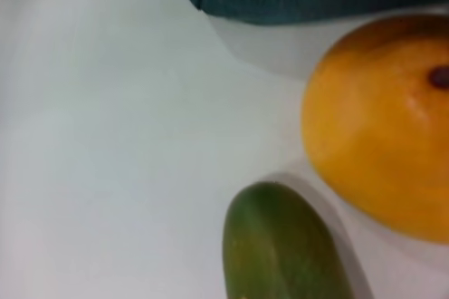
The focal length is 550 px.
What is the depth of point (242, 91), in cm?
21.5
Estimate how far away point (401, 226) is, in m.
0.169
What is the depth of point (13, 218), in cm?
24.9
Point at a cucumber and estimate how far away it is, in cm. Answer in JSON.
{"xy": [286, 256], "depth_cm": 17.1}
